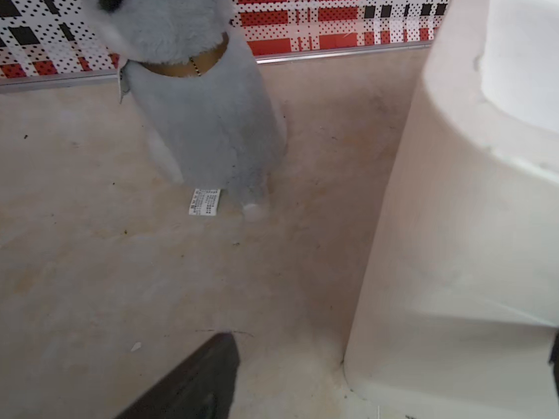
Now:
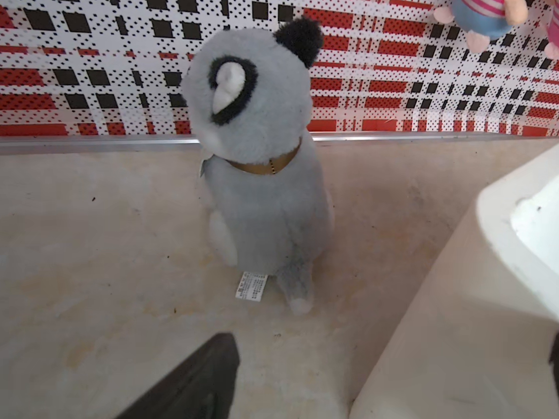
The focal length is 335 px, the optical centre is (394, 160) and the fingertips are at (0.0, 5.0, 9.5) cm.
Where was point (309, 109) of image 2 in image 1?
out of view
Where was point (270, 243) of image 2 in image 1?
[212, 153]
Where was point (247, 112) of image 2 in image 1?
out of view
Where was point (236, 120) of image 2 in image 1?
[127, 4]
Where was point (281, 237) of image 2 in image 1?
[221, 145]
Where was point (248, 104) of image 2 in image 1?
out of view
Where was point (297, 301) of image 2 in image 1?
[249, 206]
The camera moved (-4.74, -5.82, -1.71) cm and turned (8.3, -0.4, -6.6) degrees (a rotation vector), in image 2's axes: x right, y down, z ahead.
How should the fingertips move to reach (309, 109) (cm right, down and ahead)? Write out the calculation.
In image 1: out of view, so can't triangulate
Depth ≈ 32.2 cm
Right of the camera ≈ -8.2 cm
Down from the camera ≈ -4.6 cm
Offset = (right, down, depth) − fingertips = (-8.2, -4.6, 32.2) − (0.0, 5.0, 9.5) = (-8.2, -9.6, 22.7) cm
Would the fingertips close on that exact spot? no
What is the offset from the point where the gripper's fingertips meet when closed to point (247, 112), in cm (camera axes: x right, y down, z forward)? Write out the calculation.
In image 1: out of view, so can't triangulate
Depth ≈ 26.4 cm
Right of the camera ≈ -11.6 cm
Down from the camera ≈ -3.5 cm
Offset = (right, down, depth) − fingertips = (-11.6, -3.5, 26.4) − (0.0, 5.0, 9.5) = (-11.6, -8.5, 16.9) cm
Would the fingertips close on that exact spot? no
